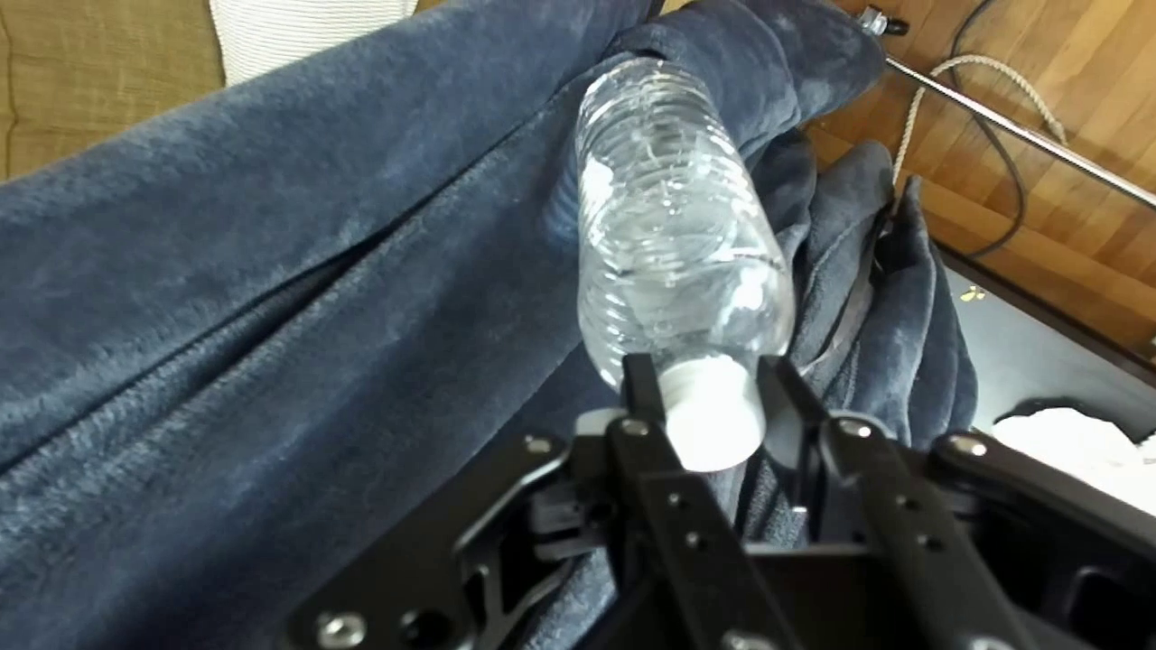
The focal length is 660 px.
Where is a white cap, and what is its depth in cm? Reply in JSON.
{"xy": [714, 423], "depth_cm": 15.6}
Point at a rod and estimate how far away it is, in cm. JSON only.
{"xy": [1020, 134], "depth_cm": 113.7}
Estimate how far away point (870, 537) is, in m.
0.094
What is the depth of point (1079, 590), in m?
0.100
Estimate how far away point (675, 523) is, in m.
0.093
